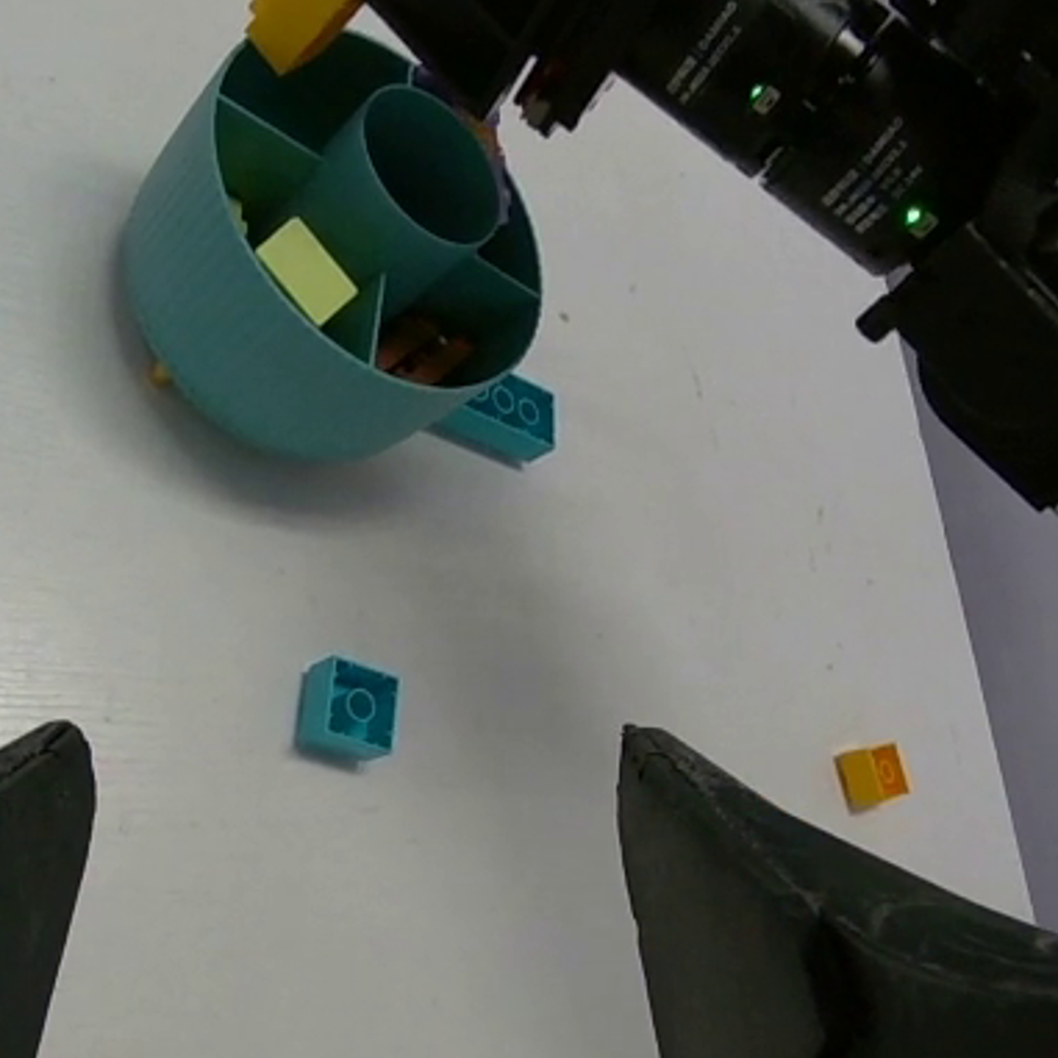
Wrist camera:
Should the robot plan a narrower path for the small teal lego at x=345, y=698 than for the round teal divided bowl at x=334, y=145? Yes.
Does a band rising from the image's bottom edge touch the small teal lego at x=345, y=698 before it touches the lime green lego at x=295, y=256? Yes.
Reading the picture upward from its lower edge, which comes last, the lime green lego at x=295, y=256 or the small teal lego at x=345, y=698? The lime green lego.
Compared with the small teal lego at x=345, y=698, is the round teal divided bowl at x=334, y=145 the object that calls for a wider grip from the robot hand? Yes.
